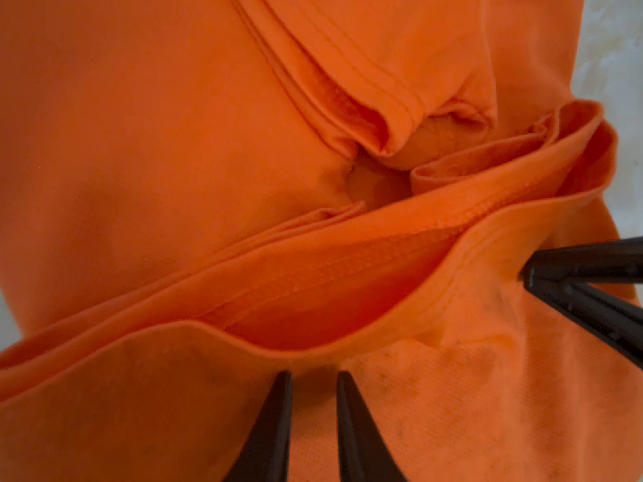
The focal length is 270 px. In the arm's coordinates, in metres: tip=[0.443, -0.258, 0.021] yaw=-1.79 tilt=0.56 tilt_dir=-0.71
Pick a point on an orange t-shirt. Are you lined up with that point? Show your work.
Orange t-shirt: pixel (256, 188)
Spot straight below the gripper: (316, 388)
Gap right in the picture: about -0.021 m
Gap up in the picture: about 0.065 m
Picture right, in the arm's axes = (cos(yaw), sin(yaw)) = (cos(-1.79), sin(-1.79)) = (-0.217, -0.976)
Picture up, in the arm's axes = (-sin(yaw), cos(yaw)) = (0.976, -0.217)
Move = gap right * picture right + gap up * picture up = -0.021 * (-0.217, -0.976) + 0.065 * (0.976, -0.217) = (0.068, 0.006) m
New position = tip + move = (0.443, -0.258) + (0.068, 0.006) = (0.511, -0.252) m
Distance to move = sqrt(0.068^2 + 0.006^2) = 0.068 m
Lined up (within 0.02 m)? 0.068 >= 0.02, so no
